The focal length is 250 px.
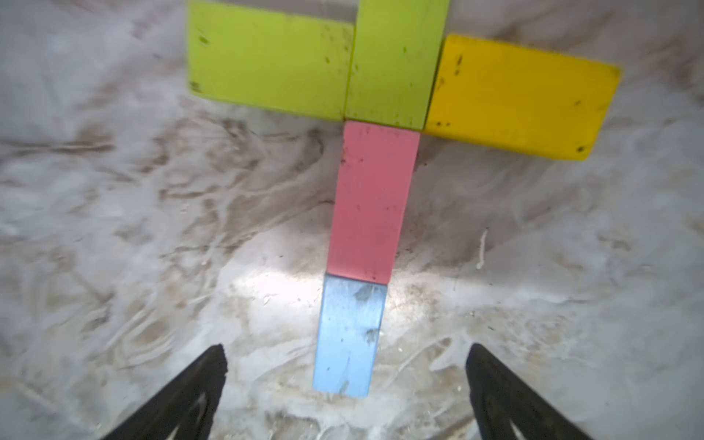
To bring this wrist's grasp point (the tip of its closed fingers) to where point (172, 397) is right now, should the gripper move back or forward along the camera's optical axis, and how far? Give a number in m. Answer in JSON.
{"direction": "back", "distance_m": 0.027}

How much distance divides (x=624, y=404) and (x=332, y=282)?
0.561 ft

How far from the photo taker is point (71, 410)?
16.2 centimetres

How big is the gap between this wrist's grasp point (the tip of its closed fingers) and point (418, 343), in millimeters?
54

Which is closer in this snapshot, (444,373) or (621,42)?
(621,42)

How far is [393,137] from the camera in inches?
3.62

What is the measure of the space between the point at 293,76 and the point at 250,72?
0.61 inches

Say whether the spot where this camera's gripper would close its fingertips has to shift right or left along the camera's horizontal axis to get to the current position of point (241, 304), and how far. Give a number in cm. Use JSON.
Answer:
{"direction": "left", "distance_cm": 5.7}

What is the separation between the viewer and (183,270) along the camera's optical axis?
130 mm

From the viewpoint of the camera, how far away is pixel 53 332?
0.147 metres

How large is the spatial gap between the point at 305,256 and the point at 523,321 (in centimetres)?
11.4

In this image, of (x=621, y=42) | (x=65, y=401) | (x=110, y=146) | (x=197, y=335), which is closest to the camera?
(x=621, y=42)

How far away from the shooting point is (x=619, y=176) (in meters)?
0.104

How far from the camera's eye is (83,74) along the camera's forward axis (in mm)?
109

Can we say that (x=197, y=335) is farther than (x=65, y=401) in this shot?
No

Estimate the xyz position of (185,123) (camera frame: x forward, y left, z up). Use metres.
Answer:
(0.111, 0.073, 0.039)

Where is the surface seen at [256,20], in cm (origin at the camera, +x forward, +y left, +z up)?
(8.6, 3.1, 6.4)

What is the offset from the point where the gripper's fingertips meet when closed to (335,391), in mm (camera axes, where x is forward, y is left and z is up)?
(30, 7, -31)

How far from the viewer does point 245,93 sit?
0.092m

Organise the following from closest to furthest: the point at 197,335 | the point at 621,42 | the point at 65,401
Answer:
the point at 621,42 → the point at 197,335 → the point at 65,401

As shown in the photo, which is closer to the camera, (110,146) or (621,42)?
(621,42)

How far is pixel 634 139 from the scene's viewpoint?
0.329 ft

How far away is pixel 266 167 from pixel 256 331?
0.279ft

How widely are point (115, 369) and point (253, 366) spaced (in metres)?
0.088

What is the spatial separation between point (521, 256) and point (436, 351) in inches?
2.47

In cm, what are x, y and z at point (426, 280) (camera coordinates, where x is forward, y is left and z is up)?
(12.2, -4.0, -2.9)

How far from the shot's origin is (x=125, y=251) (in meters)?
0.130
